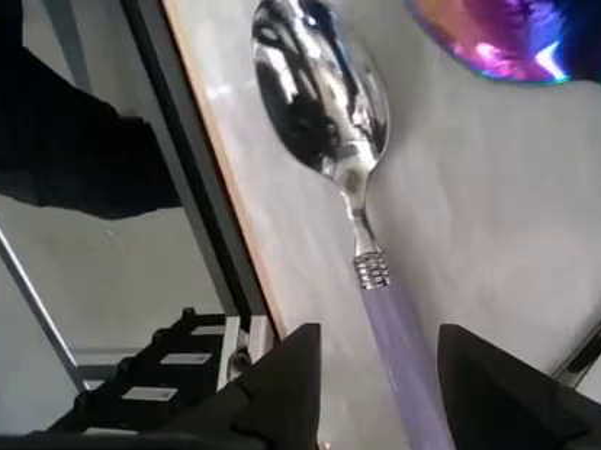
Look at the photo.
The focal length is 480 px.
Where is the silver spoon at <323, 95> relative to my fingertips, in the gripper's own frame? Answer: 1.4 cm left, 5.4 cm up, 1.4 cm forward
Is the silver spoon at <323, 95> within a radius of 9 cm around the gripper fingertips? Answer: Yes
